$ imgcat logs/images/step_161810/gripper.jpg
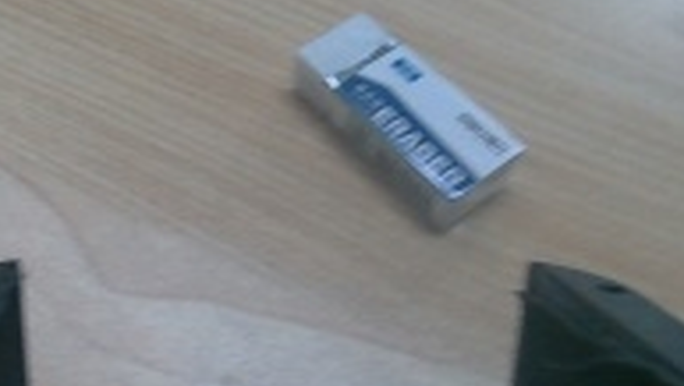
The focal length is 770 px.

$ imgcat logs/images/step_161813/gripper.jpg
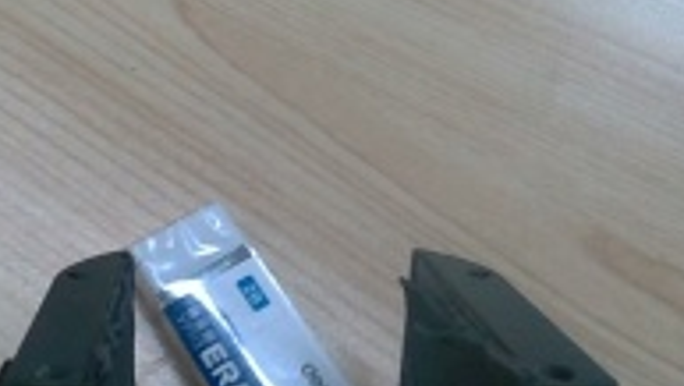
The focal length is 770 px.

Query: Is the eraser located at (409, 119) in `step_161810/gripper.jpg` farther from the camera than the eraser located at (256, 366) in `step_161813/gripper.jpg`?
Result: yes
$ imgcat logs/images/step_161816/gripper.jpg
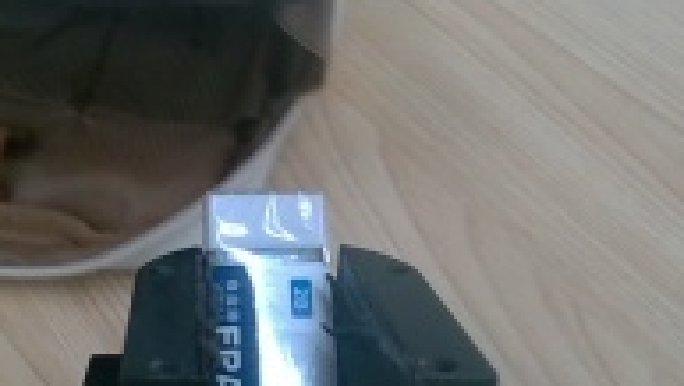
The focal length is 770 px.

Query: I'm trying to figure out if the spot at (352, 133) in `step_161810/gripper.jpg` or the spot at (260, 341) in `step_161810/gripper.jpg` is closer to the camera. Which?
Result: the spot at (260, 341) in `step_161810/gripper.jpg`
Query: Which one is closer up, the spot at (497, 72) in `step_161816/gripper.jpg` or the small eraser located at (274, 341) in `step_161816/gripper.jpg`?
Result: the small eraser located at (274, 341) in `step_161816/gripper.jpg`
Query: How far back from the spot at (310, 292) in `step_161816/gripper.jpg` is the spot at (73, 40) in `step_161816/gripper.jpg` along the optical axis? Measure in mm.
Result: 103 millimetres
